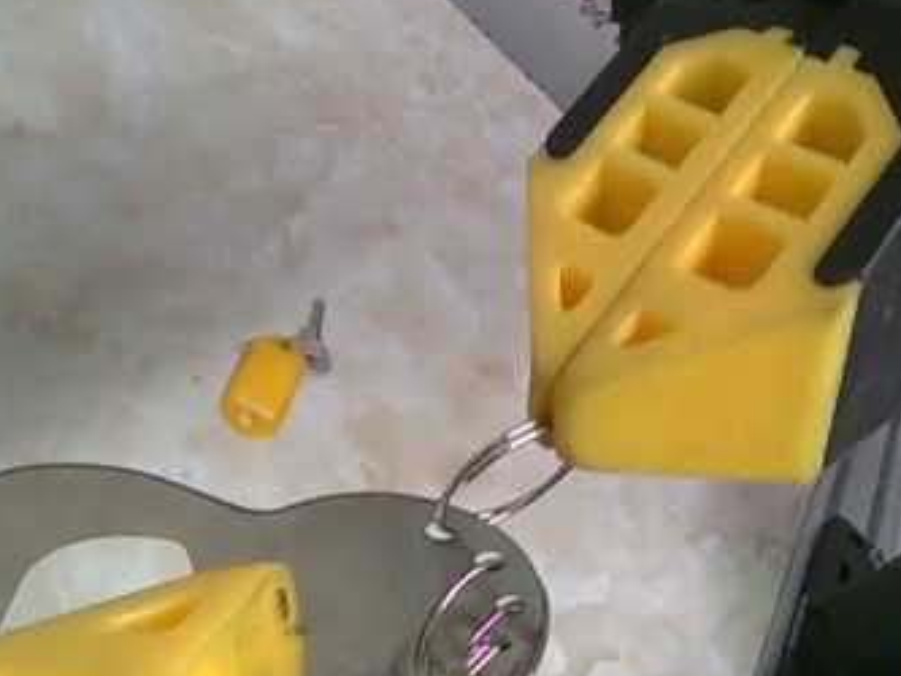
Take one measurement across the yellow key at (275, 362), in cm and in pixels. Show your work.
Real span ≈ 2.5 cm
Edge pixels: (248, 340), (301, 383)
Span in pixels = √((301 - 248)² + (383 - 340)²) = 68 px
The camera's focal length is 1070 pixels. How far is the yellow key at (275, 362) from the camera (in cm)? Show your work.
Depth = focal length × real span / span in pixels = 1070 × 2.5 / 68 = 39.3 cm
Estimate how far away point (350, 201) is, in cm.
50.2
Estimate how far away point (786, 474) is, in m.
0.140
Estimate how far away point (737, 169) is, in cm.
14.1
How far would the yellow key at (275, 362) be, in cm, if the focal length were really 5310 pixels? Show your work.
Depth = focal length × real span / span in pixels = 5310 × 2.5 / 68 = 195.2 cm
